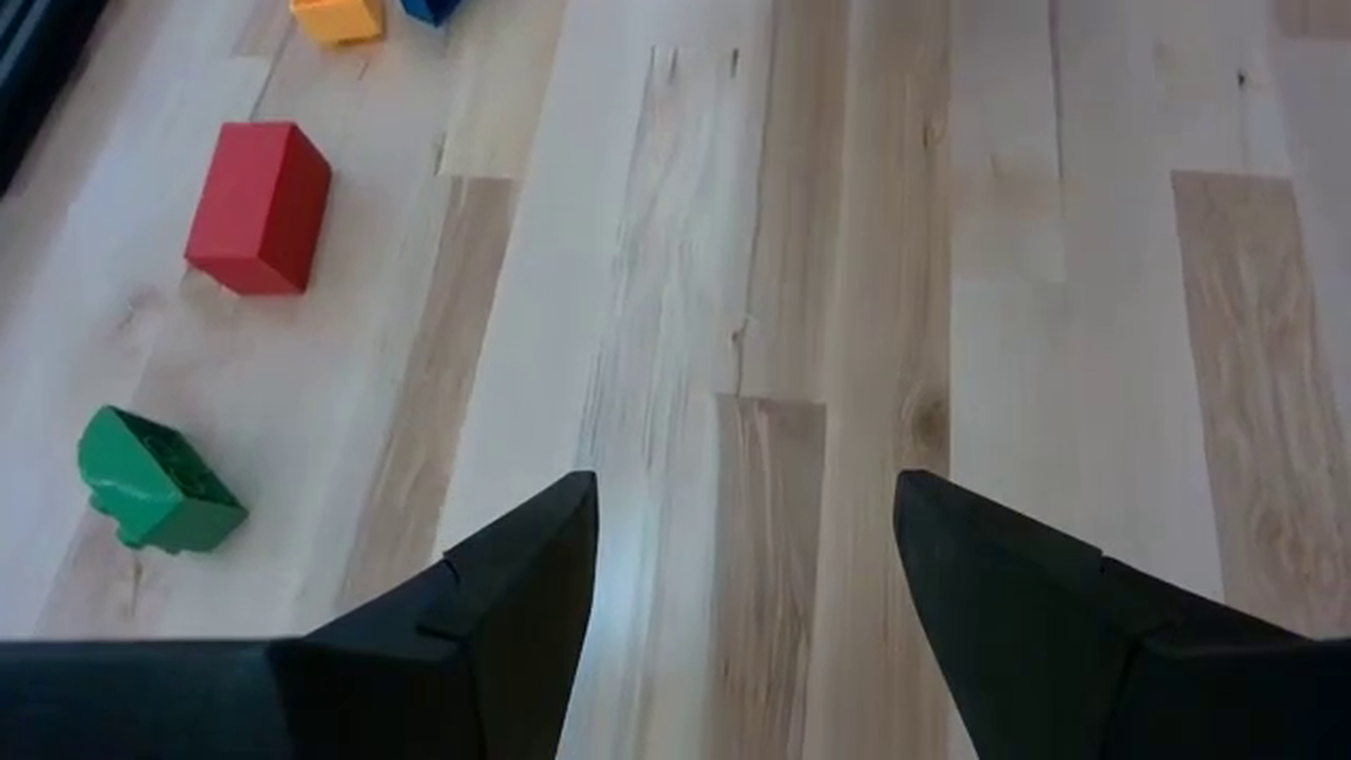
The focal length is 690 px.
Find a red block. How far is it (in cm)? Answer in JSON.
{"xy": [264, 193], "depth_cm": 25.3}
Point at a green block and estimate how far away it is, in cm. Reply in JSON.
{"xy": [176, 509], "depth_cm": 21.5}
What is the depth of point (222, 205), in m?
0.252
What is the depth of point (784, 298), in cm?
26.2
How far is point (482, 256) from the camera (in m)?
0.274
